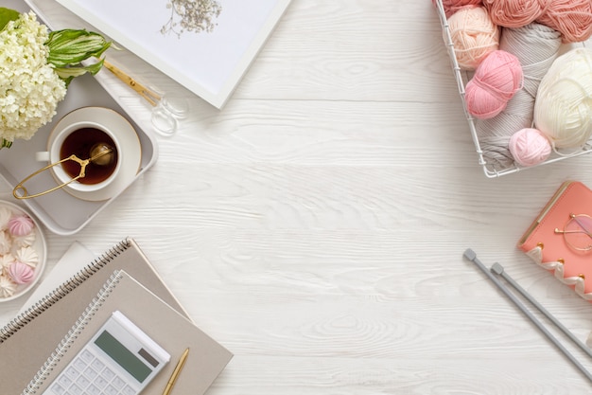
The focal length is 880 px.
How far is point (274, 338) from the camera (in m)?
1.358
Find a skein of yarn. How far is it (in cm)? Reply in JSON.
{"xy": [521, 104], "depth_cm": 125.5}
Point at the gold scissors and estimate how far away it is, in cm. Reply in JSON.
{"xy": [133, 83], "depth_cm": 132.4}
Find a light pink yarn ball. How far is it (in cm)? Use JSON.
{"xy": [494, 84], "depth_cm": 121.7}
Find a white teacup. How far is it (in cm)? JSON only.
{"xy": [81, 150], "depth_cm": 129.7}
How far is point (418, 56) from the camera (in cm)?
134.2
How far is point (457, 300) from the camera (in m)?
1.359
